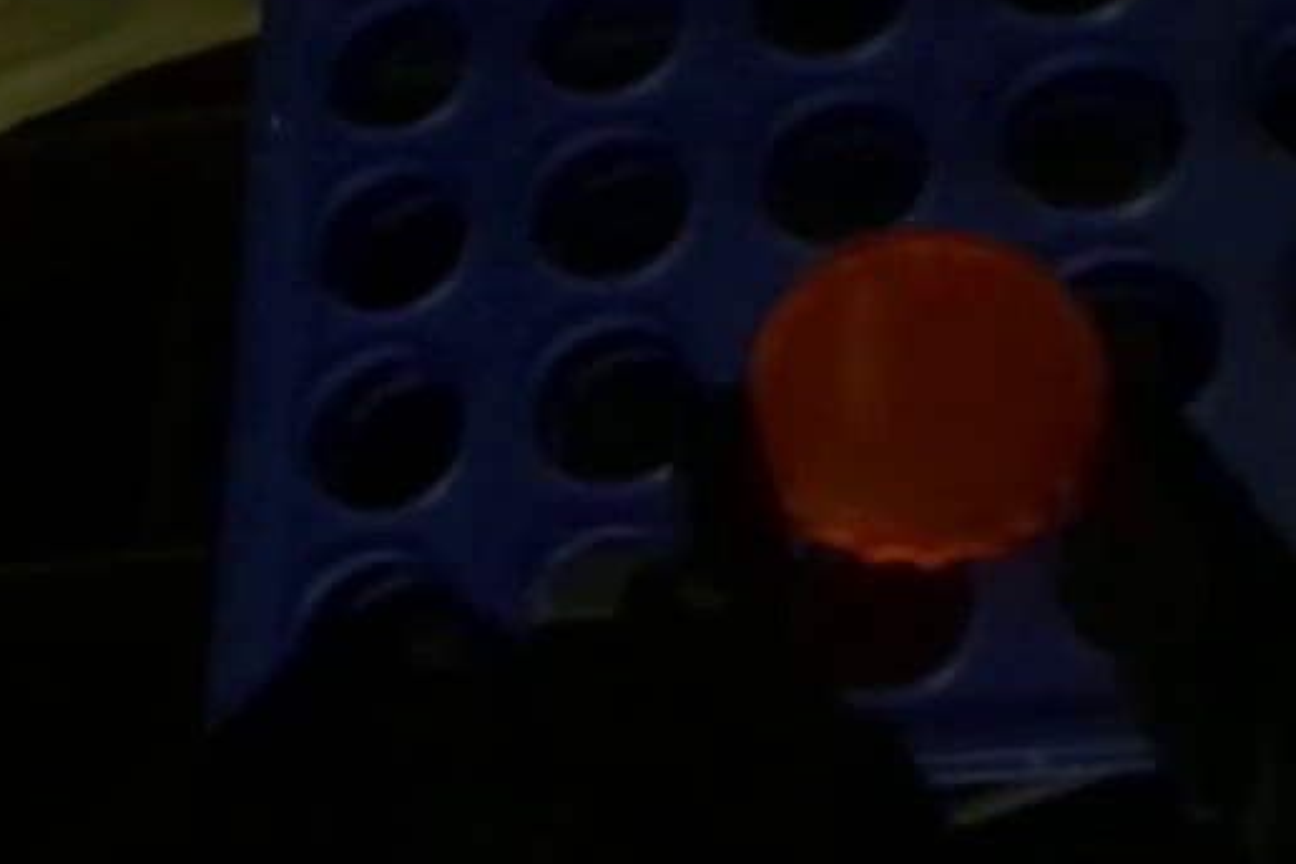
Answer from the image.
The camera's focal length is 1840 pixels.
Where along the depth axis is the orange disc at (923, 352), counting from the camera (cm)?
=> 15.9 centimeters
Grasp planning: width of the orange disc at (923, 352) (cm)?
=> 3.0 centimeters
